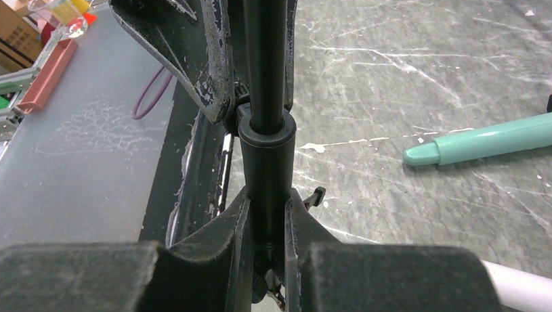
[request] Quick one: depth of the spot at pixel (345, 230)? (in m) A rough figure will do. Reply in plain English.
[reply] The depth is 0.33 meters.
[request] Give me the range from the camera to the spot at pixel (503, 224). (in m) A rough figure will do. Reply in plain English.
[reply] Looks like 0.29 meters.
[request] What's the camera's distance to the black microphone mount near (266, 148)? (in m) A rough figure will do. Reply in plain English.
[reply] About 0.09 meters.
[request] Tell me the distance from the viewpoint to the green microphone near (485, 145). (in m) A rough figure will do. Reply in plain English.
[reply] Roughly 0.31 meters from the viewpoint.
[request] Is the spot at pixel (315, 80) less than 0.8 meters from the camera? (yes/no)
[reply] Yes.
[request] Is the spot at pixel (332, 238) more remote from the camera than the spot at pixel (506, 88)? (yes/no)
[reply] No.
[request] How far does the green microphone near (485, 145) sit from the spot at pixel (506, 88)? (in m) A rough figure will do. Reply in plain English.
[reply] roughly 0.11 meters
